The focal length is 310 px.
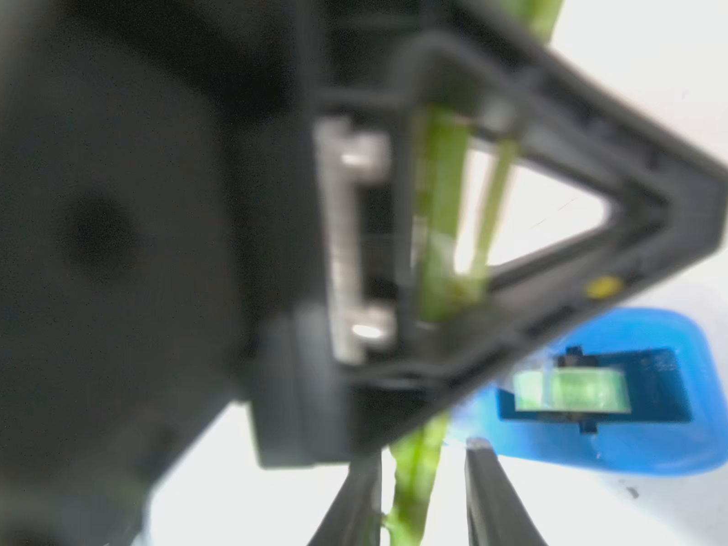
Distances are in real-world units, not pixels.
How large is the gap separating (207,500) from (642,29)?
434mm

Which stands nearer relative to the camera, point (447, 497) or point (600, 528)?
point (600, 528)

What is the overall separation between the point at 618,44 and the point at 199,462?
0.423m

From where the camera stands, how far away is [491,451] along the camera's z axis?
0.259ft

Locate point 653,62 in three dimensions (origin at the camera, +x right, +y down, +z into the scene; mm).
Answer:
(169, -115, 166)

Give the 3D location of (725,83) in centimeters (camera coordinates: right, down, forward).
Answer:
(18.8, -9.2, 14.4)

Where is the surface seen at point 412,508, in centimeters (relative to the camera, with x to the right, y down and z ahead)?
(1.2, 5.4, 7.4)

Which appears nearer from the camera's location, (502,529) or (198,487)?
(502,529)

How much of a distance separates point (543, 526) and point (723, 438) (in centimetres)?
8.1

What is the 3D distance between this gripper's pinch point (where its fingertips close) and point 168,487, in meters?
0.295

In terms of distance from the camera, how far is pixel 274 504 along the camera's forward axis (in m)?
0.218

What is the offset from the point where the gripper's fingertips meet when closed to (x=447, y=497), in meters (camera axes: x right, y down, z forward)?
(0.031, 0.059, 0.064)

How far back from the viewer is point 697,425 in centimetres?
9.4

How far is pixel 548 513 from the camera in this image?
134mm

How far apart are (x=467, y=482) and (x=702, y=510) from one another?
0.364 feet

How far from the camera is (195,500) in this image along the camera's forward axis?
26.1cm

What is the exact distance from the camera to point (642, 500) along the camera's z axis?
11.8 centimetres

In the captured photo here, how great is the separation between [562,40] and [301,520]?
1.145 feet

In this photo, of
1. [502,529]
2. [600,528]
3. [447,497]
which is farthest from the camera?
[447,497]

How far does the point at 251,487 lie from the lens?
0.767 ft

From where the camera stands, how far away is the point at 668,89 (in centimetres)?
15.7

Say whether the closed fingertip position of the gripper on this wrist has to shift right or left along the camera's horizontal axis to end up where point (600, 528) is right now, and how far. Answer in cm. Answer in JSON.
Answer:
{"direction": "right", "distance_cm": 8.9}

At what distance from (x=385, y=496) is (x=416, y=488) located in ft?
0.040

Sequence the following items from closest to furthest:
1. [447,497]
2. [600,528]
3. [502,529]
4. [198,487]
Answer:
[502,529]
[600,528]
[447,497]
[198,487]

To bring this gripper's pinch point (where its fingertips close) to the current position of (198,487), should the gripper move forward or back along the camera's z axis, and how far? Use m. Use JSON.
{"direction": "forward", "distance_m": 0.171}

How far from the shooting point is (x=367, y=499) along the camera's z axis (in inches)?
2.75
